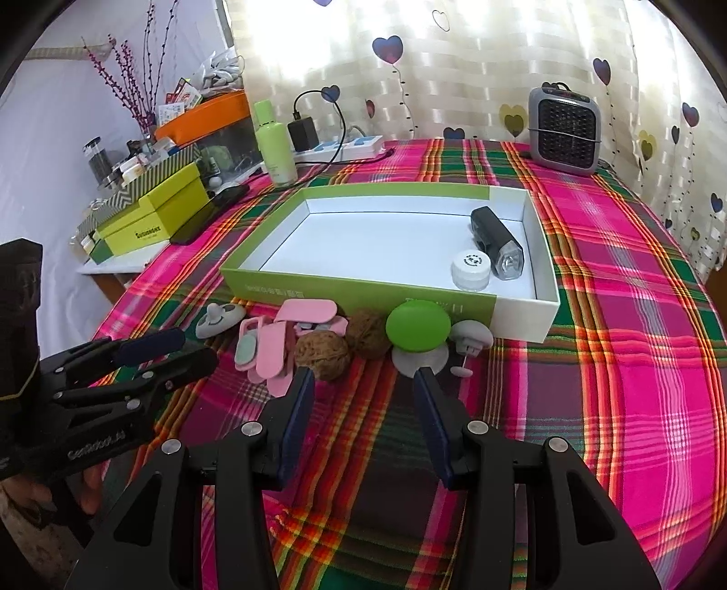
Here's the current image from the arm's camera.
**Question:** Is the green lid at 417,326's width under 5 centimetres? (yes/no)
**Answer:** Yes.

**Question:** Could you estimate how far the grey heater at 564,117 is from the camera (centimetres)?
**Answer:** Approximately 24.6 centimetres.

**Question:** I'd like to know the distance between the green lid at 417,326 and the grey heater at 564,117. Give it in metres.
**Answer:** It's about 0.390 metres.

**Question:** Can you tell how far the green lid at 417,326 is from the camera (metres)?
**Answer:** The depth is 0.138 metres.

